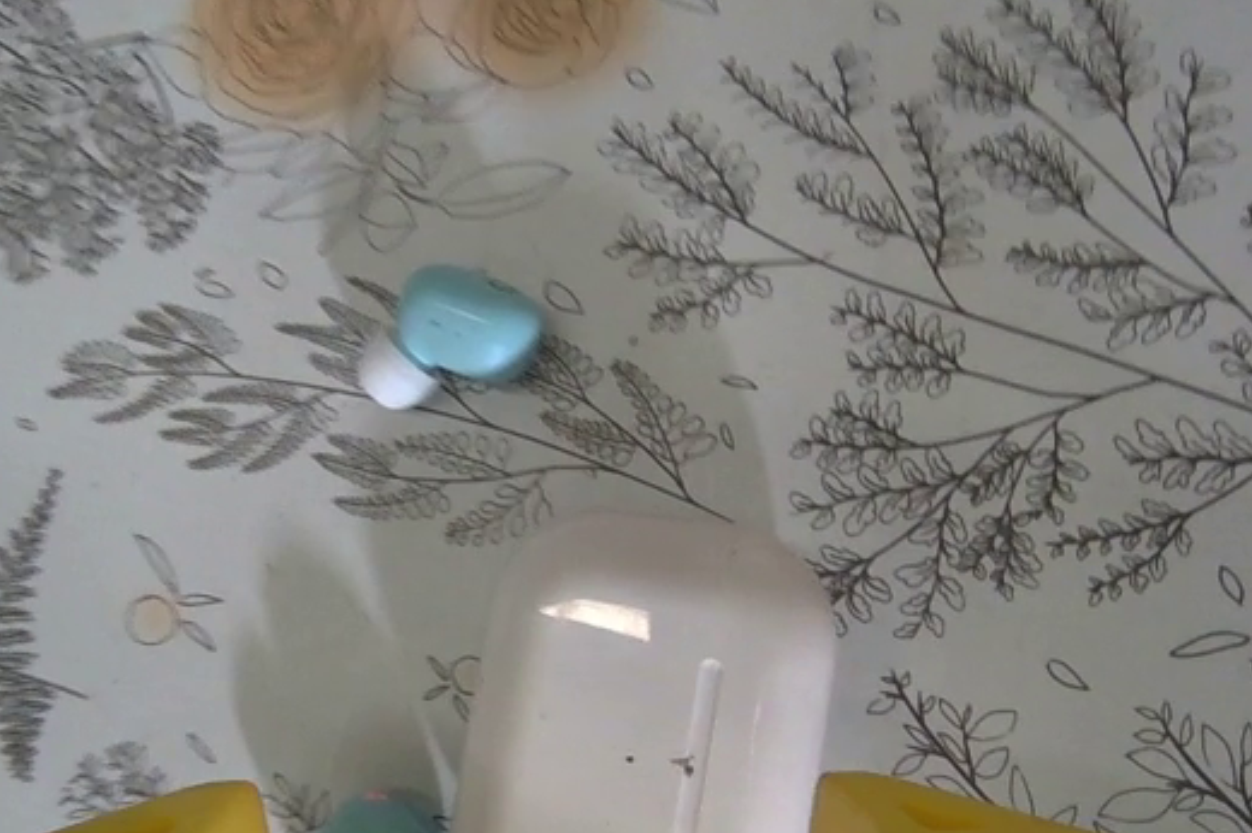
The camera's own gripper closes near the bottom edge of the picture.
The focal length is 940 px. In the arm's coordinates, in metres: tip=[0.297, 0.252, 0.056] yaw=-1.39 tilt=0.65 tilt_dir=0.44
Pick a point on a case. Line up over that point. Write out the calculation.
Case: pixel (644, 759)
Going straight down, the gripper lands at: (576, 791)
Gap right in the image ≈ 0.009 m
Gap up in the image ≈ 0.003 m
Image right, in the arm's axes = (cos(yaw), sin(yaw)) = (cos(-1.39), sin(-1.39)) = (0.180, -0.984)
Image up, in the arm's axes = (-sin(yaw), cos(yaw)) = (0.984, 0.180)
Move = gap right * image right + gap up * image up = 0.009 * (0.180, -0.984) + 0.003 * (0.984, 0.180) = (0.005, -0.008) m
Target = tip + move = (0.297, 0.252) + (0.005, -0.008) = (0.302, 0.244) m
Distance to move = sqrt(0.005^2 + (-0.008)^2) = 0.009 m
Already lined up (within 0.02 m)? 0.009 < 0.02, so yes
